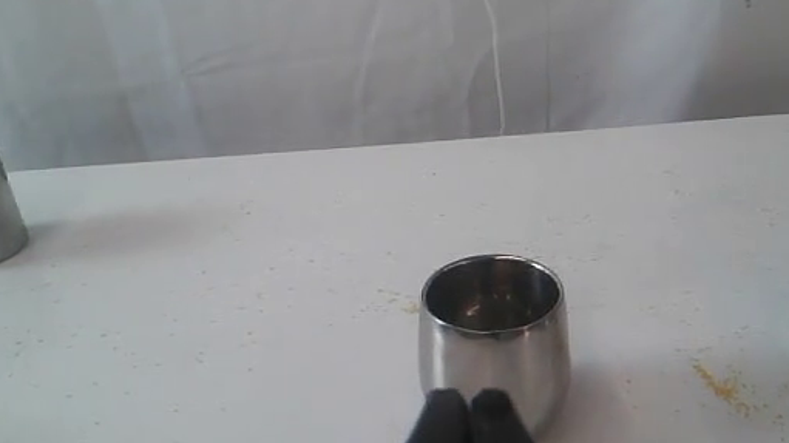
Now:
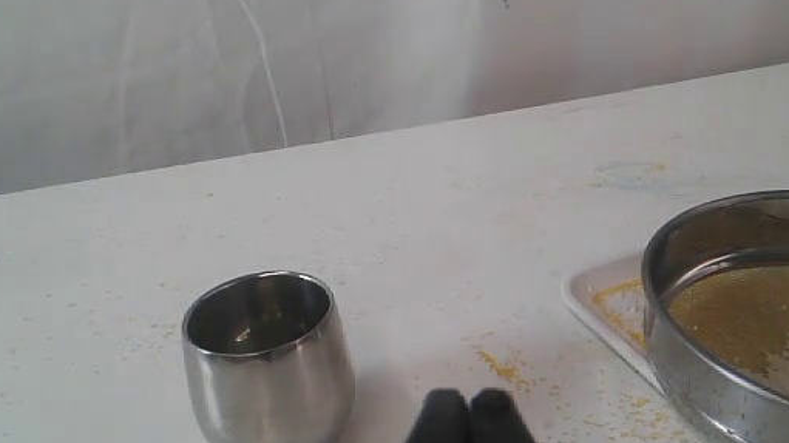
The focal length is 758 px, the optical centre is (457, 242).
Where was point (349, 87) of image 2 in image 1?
[573, 80]
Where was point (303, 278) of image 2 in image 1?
[535, 266]
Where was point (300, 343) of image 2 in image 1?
[528, 329]
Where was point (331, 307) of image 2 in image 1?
[560, 299]
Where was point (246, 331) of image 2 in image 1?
[475, 307]
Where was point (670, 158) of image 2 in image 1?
out of view
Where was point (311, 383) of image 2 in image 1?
[533, 370]
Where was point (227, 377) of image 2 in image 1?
[458, 350]
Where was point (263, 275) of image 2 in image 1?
[497, 257]
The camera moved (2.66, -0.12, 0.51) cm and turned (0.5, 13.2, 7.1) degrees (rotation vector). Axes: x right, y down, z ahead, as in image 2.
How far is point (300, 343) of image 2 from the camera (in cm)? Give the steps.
Match in image 1: (528, 329)
Lens distortion: small
With the camera's turn undone = (528, 329) rotated by (-0.5, -13.2, -7.1) degrees = (364, 337)
Parallax in x = 364 - 300 = 64 px
Pixels from centre = 364 - 457 = -93 px
Depth = (focal length * move right - pixels from centre * move ahead) / parallax = (758 * 2.66 - (-93) * 0.51) / 64 = (2016.28 - (-47.43)) / 64 = 2063.71 / 64 = 32.2 cm
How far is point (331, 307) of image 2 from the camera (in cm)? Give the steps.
Match in image 1: (560, 299)
Lens distortion: small
With the camera's turn undone = (560, 299) rotated by (-0.5, -13.2, -7.1) degrees = (392, 303)
Parallax in x = 392 - 331 = 61 px
Pixels from centre = 392 - 457 = -65 px
Depth = (focal length * move right - pixels from centre * move ahead) / parallax = (758 * 2.66 - (-65) * 0.51) / 61 = (2016.28 - (-33.15)) / 61 = 2049.43 / 61 = 33.6 cm
